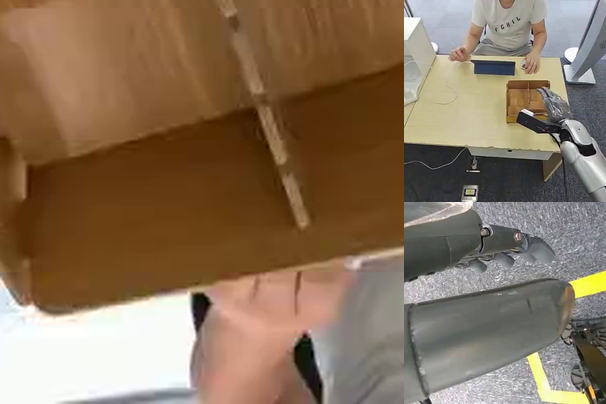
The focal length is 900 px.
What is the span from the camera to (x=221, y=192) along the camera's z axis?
31.5 cm

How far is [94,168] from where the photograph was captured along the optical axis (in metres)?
0.333

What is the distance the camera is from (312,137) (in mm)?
315

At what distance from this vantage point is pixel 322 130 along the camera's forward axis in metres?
0.315

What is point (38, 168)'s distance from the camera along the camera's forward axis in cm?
34.0

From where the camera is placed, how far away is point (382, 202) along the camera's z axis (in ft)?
0.978

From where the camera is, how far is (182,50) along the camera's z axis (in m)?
0.308

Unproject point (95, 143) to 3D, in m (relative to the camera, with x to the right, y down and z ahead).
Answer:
(-0.040, -0.022, 0.334)

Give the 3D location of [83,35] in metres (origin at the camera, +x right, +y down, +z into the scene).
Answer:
(-0.040, -0.056, 0.302)

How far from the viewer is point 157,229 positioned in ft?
1.032

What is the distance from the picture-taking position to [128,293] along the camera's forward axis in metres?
0.307
